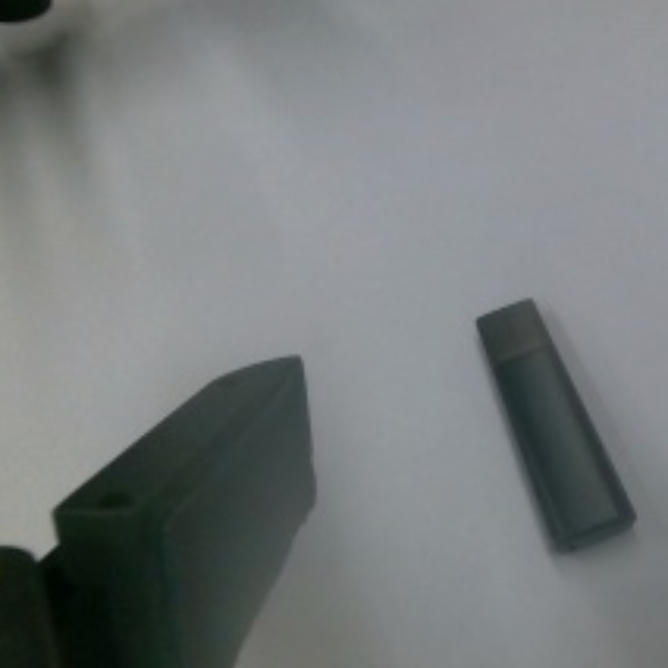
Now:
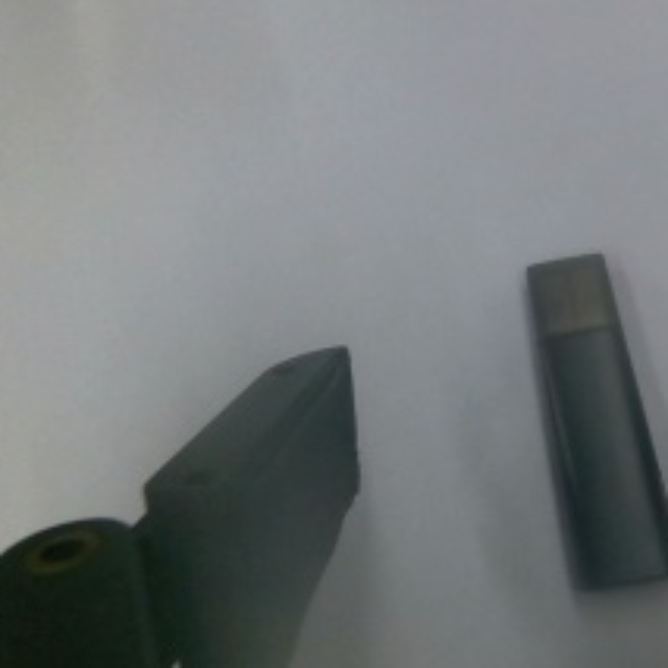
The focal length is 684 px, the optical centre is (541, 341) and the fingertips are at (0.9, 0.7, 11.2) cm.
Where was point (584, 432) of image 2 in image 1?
[534, 424]
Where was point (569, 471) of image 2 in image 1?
[529, 459]
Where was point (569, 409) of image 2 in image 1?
[521, 411]
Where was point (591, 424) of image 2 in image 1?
[540, 419]
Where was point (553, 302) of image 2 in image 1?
[499, 339]
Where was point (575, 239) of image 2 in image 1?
[512, 295]
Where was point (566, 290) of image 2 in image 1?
[506, 328]
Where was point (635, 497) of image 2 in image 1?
[583, 464]
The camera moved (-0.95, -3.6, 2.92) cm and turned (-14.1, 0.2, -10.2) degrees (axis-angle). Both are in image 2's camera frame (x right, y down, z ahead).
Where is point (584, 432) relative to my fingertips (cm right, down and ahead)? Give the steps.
Match in image 1: (534, 424)
Lens distortion: small
Corrected for the turn = (534, 424) rotated by (14.1, -0.2, 10.2) degrees = (532, 253)
Parallax in y = 253 − 432 = -179 px
Pixels from centre = 253 − 341 = -88 px
Depth = (focal length × move down − pixels from centre × move ahead) / parallax = (684 × (-3.6) − (-88) × 2.92) / (-179) = (-2462.4 − (-256.96)) / (-179) = -2205.44 / (-179) = 12.3 cm
Right of the camera = (x − centre x) × depth / focal length = (584 − 541) × 12.3 / 684 = 0.8 cm
Down from the camera = (y − centre y) × depth / focal length = (432 − 341) × 12.3 / 684 = 1.6 cm
From the fingertips = (right, down, depth) − fingertips = (0.8, 1.6, 12.3) − (0.9, 0.7, 11.2) = (-0.1, 0.9, 1.1) cm
Between the fingers? maybe
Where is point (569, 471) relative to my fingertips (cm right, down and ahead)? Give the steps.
Match in image 1: (529, 459)
Lens distortion: small
Corrected for the turn = (529, 459) rotated by (14.1, -0.2, 10.2) degrees = (521, 286)
Parallax in y = 286 − 471 = -185 px
Pixels from centre = 286 − 341 = -55 px
Depth = (focal length × move down − pixels from centre × move ahead) / parallax = (684 × (-3.6) − (-55) × 2.92) / (-185) = (-2462.4 − (-160.6)) / (-185) = -2301.8 / (-185) = 12.4 cm
Right of the camera = (x − centre x) × depth / focal length = (569 − 541) × 12.4 / 684 = 0.5 cm
Down from the camera = (y − centre y) × depth / focal length = (471 − 341) × 12.4 / 684 = 2.4 cm
From the fingertips = (right, down, depth) − fingertips = (0.5, 2.4, 12.4) − (0.9, 0.7, 11.2) = (-0.4, 1.7, 1.2) cm
Between the fingers? no
